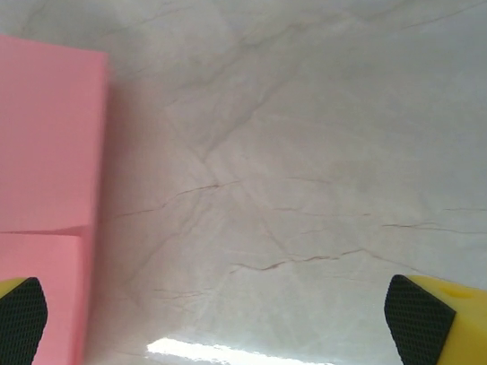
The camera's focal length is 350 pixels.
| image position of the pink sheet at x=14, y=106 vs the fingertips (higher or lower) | Higher. |
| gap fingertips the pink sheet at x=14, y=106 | 15.1 centimetres. |
